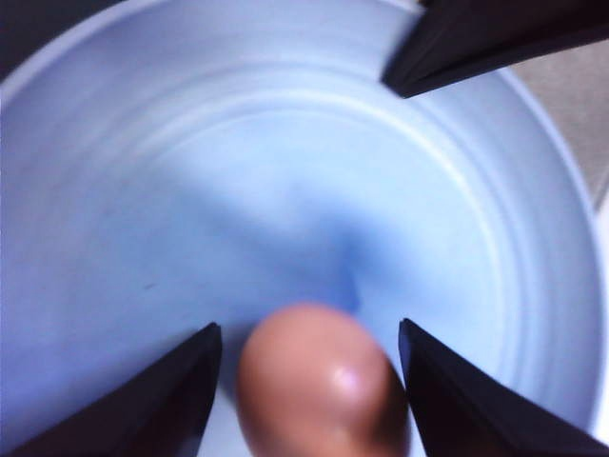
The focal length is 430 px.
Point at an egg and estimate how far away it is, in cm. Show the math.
Location: (314, 390)
Opposite edges: (237, 380), (398, 380)
Apparent size = 398 - 237 = 161 px
Real size ≈ 4.0 cm
Depth = focal length · real size / apparent size = 430 · 4.0 / 161 = 10.7 cm
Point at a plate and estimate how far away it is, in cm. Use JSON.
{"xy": [284, 142], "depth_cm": 15.7}
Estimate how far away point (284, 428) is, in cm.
9.6
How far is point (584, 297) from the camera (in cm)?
16.4
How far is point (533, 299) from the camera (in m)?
0.169
